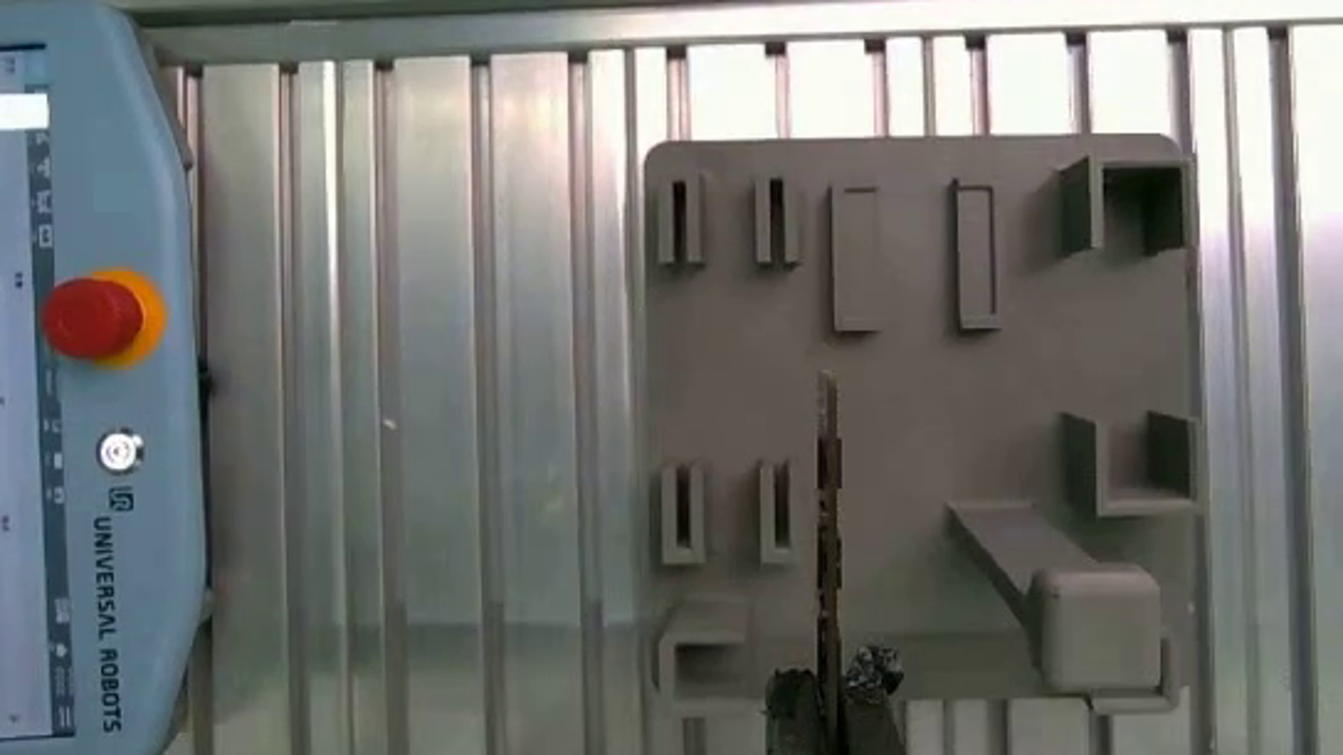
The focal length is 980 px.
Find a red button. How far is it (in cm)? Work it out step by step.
Position in the image: (92, 317)
Edge pixels: (93, 280), (93, 358)
Size in the image = 358 - 280 = 78 px
Real size ≈ 2.8 cm
Depth = focal length · real size / size in the image = 980 · 2.8 / 78 = 35.2 cm
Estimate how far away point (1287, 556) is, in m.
0.377
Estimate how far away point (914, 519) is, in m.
0.377
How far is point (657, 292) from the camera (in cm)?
38.1
